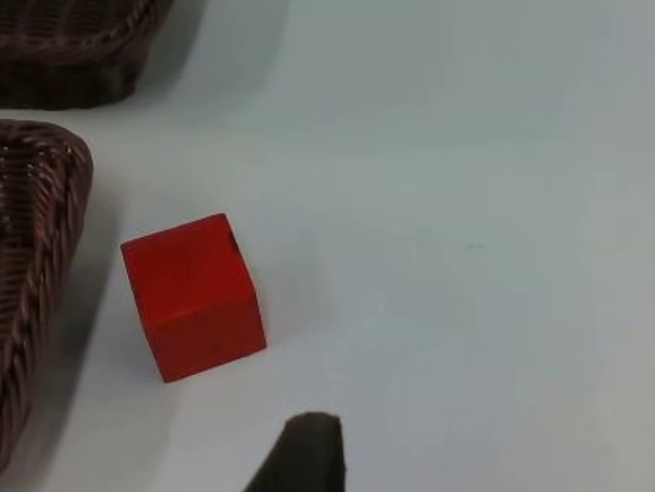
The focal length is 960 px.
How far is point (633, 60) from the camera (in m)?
0.57
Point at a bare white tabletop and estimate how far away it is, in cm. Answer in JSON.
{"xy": [592, 204], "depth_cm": 50.0}
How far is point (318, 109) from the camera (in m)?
0.55
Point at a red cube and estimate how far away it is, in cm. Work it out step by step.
Position in the image: (192, 298)
Endpoints: (172, 228), (218, 366)
Size in the image = √((218 − 172)² + (366 − 228)²) = 145 px
Real size ≈ 6.7 cm
Distance from the camera = focal length × real size / size in the image = 960 × 6.7 / 145 = 44.4 cm
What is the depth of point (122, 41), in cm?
49.8
